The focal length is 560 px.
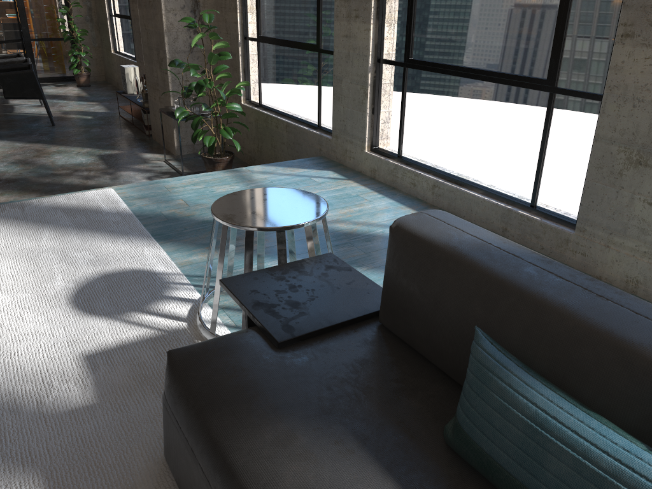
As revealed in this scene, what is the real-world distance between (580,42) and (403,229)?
1760mm

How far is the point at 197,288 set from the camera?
2.55 m

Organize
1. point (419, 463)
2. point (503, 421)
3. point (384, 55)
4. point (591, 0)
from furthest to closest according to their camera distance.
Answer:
point (384, 55) > point (591, 0) > point (419, 463) > point (503, 421)

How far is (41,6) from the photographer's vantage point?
10684 mm

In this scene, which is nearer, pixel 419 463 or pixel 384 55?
pixel 419 463

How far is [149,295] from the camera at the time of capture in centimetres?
248

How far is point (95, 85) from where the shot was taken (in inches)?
428

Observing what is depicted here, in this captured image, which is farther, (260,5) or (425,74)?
(260,5)

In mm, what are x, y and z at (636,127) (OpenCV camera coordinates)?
(1319, -497, 2400)

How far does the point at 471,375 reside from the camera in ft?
3.58

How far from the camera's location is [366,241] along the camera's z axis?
3064 millimetres

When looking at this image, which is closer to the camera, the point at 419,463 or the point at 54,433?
the point at 419,463

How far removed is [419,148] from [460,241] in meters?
2.48

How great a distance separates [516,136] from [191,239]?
1839 millimetres

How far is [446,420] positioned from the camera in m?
1.23

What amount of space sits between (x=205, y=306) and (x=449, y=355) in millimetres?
1338

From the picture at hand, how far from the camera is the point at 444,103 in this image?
3.45 metres

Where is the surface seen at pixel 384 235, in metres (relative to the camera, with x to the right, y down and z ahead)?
(0.32, -0.05, 3.14)

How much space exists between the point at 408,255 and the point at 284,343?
40cm

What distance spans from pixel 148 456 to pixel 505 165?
2.38 metres

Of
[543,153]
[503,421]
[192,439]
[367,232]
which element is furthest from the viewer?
[367,232]

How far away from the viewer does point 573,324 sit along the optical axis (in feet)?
3.48

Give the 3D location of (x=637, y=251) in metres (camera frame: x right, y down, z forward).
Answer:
(1.38, 0.03, 2.51)
